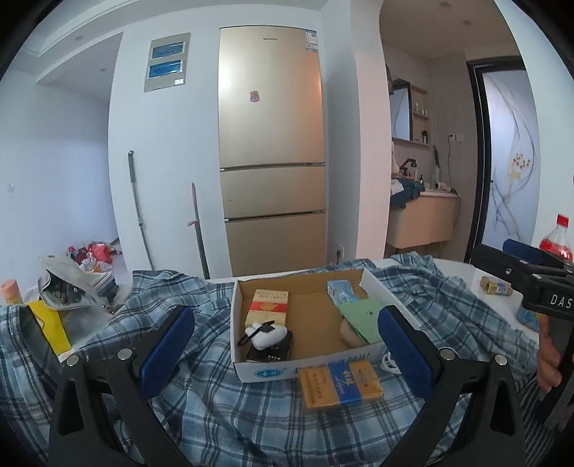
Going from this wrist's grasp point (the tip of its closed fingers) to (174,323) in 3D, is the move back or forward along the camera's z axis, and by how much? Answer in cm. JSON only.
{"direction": "back", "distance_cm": 4.6}

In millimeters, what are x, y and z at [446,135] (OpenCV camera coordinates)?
(1530, -1029, 1522)

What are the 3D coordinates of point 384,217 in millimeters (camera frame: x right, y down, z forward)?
(638, -165, 1336)

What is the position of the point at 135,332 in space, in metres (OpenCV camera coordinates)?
(-0.213, 0.127, 0.237)

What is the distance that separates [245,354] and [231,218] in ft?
2.861

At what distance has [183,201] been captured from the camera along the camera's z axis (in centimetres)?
143.4

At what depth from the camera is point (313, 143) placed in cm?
101.4

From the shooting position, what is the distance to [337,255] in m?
1.612

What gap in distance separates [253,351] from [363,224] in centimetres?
121.6

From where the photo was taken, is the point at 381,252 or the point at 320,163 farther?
the point at 381,252

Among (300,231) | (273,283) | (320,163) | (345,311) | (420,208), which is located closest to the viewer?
(345,311)

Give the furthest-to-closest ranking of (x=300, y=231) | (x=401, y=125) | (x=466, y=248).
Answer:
(x=401, y=125) > (x=466, y=248) > (x=300, y=231)

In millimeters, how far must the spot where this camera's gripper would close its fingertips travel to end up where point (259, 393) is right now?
157

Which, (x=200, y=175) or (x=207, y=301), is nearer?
(x=207, y=301)

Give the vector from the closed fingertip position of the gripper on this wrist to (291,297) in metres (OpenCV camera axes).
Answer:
(0.008, 0.063, 0.251)

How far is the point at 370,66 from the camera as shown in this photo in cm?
97.4

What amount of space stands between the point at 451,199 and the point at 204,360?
1931 mm

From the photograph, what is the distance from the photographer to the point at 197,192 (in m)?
1.438

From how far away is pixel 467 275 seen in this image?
41.4 cm

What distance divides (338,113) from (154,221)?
1535 millimetres

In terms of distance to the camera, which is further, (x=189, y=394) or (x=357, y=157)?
(x=357, y=157)

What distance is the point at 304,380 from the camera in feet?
0.651

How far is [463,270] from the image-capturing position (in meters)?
0.440

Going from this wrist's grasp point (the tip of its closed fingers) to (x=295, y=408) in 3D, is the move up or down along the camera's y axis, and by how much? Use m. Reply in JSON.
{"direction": "down", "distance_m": 0.139}

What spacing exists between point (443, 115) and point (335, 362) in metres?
2.374

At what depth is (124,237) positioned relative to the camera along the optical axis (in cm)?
139.2

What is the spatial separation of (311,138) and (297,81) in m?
0.319
